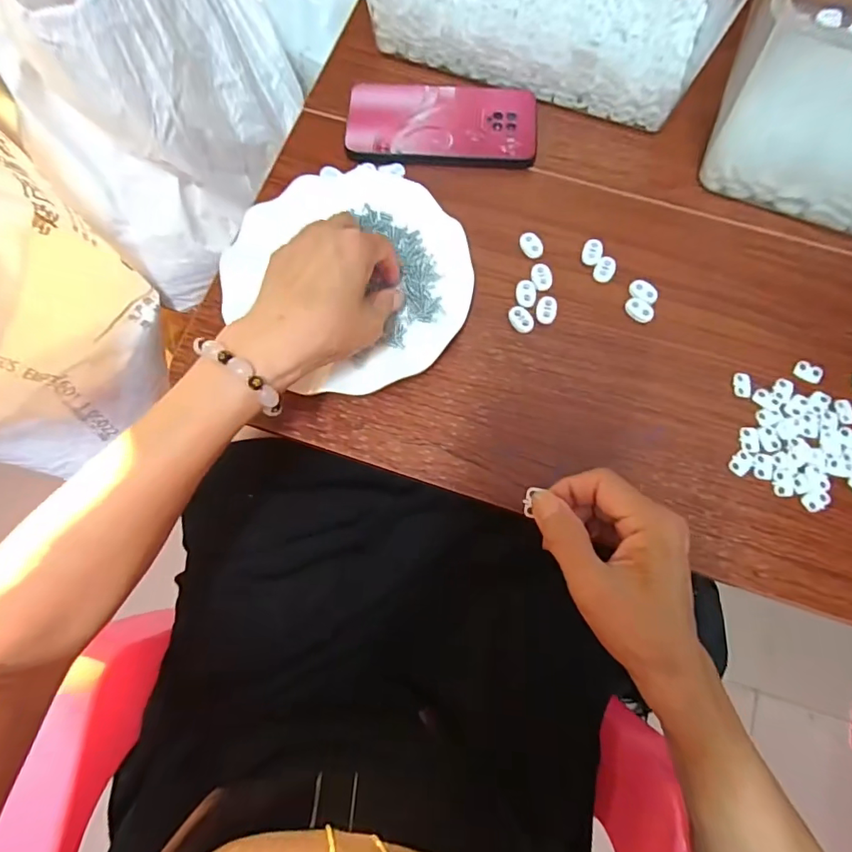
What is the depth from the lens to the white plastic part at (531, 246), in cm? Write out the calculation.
Edges: (531, 232), (531, 259)
Actual size parallel to the image plane ~ 2.2 cm
Size in pixels = 259 - 232 = 27 px
Focal length ~ 490 px
Distance from the camera = focal length * actual size / size in pixels = 490 * 2.2 / 27 = 39.9 cm
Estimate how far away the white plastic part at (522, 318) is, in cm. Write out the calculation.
Edges: (521, 306), (521, 333)
Actual size parallel to the image plane ~ 2.1 cm
Size in pixels = 333 - 306 = 27 px
Distance from the camera = focal length * actual size / size in pixels = 490 * 2.1 / 27 = 38.1 cm
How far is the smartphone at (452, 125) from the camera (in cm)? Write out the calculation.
Edges: (346, 120), (537, 129)
Actual size parallel to the image plane ~ 16.8 cm
Size in pixels = sqrt((537 - 346)**2 + (129 - 120)**2) = 191 px
Distance from the camera = focal length * actual size / size in pixels = 490 * 16.8 / 191 = 43.1 cm
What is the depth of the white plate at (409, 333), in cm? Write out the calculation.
Edges: (219, 279), (474, 279)
Actual size parallel to the image plane ~ 20.0 cm
Size in pixels = 474 - 219 = 255 px
Distance from the camera = focal length * actual size / size in pixels = 490 * 20.0 / 255 = 38.4 cm
